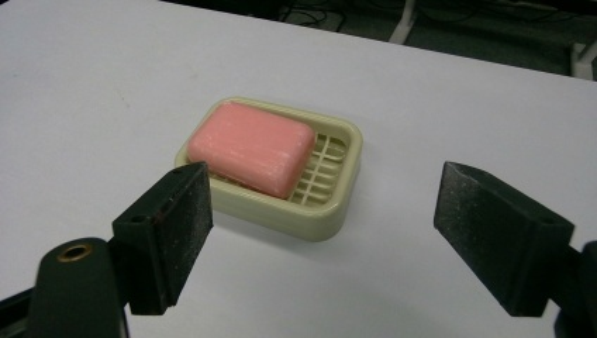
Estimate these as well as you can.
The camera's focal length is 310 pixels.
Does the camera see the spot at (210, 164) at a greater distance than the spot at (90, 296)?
Yes.
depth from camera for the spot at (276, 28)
Roughly 36.4 cm.
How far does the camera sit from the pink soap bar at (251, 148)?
Around 19.9 cm.
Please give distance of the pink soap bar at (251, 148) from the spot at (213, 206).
Straight line: 5.5 cm.
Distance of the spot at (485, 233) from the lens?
About 7.8 cm from the camera.
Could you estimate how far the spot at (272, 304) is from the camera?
Around 18.6 cm.
